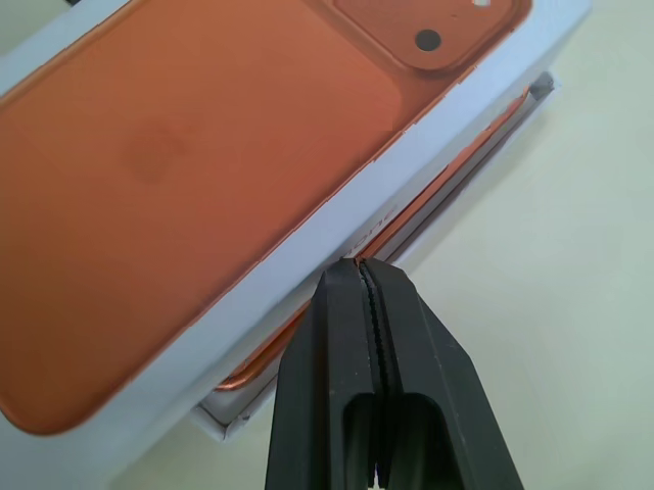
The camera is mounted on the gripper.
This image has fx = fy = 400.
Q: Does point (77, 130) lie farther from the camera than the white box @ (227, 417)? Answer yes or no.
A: No.
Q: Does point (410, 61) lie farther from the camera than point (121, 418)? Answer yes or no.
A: Yes.
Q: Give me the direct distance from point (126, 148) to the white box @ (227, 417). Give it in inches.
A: 3.2
